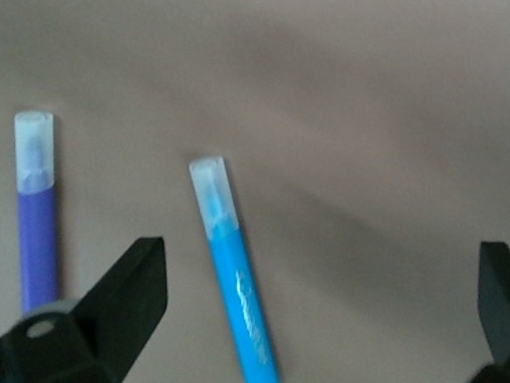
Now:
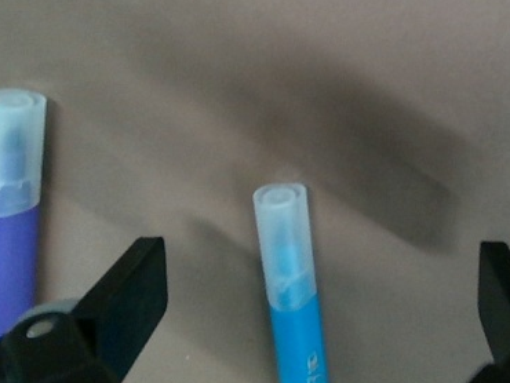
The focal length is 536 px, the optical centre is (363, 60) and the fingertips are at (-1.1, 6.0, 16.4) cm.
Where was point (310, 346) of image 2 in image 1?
[237, 264]
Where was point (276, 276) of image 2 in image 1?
[208, 217]
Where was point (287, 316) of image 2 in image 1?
[218, 244]
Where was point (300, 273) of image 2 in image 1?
[223, 214]
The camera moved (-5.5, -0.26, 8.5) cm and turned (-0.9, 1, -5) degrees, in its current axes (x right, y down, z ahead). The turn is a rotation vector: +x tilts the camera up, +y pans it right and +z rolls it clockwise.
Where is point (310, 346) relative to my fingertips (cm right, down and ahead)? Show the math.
Match in image 1: (237, 264)
Lens distortion: small
With the camera's turn undone = (237, 264) rotated by (0.9, -1, 5) degrees = (211, 243)
Parallax in y = 243 − 346 = -103 px
Pixels from centre = 243 − 60 = 183 px
Depth = (focal length × move down − pixels from centre × move ahead) / parallax = (536 × (-0.26) − 183 × 8.5) / (-103) = (-139.36 − 1555.5) / (-103) = -1694.86 / (-103) = 16.5 cm
Right of the camera = (x − centre x) × depth / focal length = (310 − 363) × 16.5 / 536 = -1.6 cm
Down from the camera = (y − centre y) × depth / focal length = (346 − 60) × 16.5 / 536 = 8.8 cm
Offset = (right, down, depth) − fingertips = (-1.6, 8.8, 16.5) − (-1.1, 6.0, 16.4) = (-0.5, 2.8, 0.1) cm
Between the fingers? no
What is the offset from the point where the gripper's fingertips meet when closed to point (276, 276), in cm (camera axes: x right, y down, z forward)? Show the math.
Match in image 1: (208, 217)
Lens distortion: small
With the camera's turn undone = (208, 217) rotated by (0.9, -1, 5) degrees = (186, 194)
Parallax in x = 186 − 276 = -90 px
Pixels from centre = 186 − 363 = -177 px
Depth = (focal length × move right − pixels from centre × move ahead) / parallax = (536 × (-5.5) − (-177) × 8.5) / (-90) = (-2948 − (-1504.5)) / (-90) = -1443.5 / (-90) = 16.0 cm
Right of the camera = (x − centre x) × depth / focal length = (276 − 363) × 16.0 / 536 = -2.6 cm
Down from the camera = (y − centre y) × depth / focal length = (276 − 60) × 16.0 / 536 = 6.4 cm
Offset = (right, down, depth) − fingertips = (-2.6, 6.4, 16.0) − (-1.1, 6.0, 16.4) = (-1.5, 0.4, -0.4) cm
Between the fingers? yes
